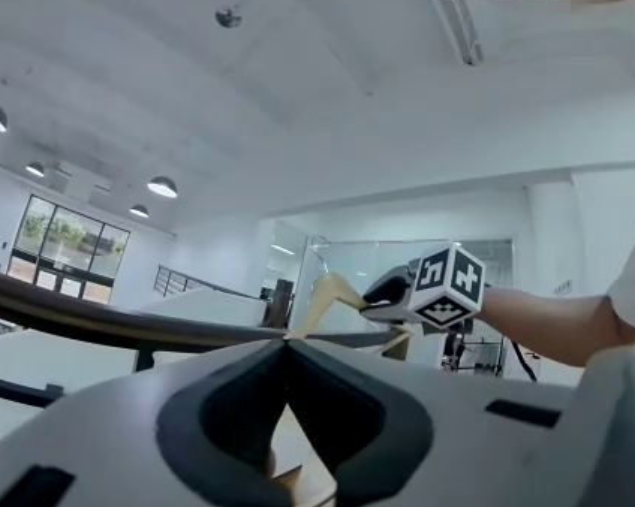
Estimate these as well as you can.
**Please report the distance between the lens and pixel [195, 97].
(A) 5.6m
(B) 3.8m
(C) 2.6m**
C

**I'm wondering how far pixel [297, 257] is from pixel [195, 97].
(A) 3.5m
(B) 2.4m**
A

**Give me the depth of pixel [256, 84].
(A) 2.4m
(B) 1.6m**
A

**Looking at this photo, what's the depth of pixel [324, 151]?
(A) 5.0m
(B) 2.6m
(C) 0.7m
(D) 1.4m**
B

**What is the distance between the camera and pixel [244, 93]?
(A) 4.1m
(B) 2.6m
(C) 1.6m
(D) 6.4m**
B

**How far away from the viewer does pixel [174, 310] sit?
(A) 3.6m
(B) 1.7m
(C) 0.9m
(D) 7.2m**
B

